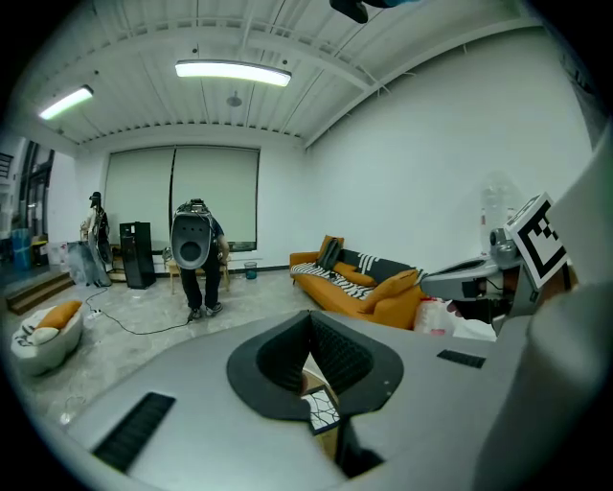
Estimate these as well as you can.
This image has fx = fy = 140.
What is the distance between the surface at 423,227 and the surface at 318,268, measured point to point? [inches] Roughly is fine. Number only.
54
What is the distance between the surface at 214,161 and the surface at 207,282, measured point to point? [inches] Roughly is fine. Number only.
97
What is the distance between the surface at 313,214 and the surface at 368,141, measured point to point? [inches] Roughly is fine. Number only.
67
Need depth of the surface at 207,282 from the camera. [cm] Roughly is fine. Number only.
135
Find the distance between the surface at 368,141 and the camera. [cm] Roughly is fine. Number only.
159
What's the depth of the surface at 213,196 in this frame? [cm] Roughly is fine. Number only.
251
